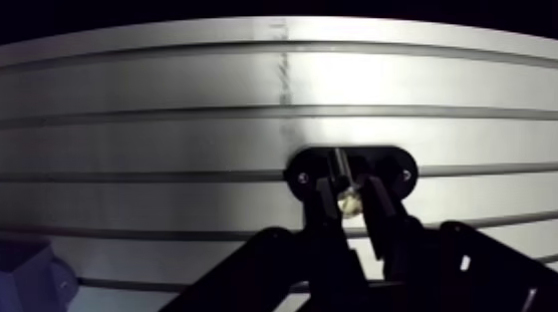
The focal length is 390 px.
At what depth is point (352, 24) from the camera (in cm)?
28.4

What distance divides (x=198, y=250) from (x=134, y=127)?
11.3cm

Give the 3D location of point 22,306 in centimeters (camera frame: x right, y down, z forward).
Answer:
(-20.9, 12.2, 24.5)

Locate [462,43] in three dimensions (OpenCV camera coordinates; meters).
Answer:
(0.154, -0.095, 0.288)

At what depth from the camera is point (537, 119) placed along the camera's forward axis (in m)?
0.301

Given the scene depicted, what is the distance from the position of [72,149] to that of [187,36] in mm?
137

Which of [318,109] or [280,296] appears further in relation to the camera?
[318,109]

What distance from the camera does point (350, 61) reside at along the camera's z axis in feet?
0.947

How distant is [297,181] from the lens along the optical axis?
0.961ft

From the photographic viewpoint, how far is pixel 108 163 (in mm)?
297

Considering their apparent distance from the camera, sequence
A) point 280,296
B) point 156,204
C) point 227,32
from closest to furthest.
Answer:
point 280,296
point 227,32
point 156,204

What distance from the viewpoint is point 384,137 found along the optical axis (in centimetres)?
29.8

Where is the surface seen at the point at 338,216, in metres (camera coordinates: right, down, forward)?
(0.022, 0.023, 0.142)

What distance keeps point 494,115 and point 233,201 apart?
0.238 meters

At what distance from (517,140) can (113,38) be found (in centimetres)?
35.9

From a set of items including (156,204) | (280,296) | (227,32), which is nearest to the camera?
(280,296)

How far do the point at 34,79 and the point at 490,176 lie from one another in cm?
41.2

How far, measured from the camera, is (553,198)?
311mm

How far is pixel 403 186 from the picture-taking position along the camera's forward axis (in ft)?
0.947

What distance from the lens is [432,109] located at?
0.992 feet

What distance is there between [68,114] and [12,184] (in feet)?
0.311
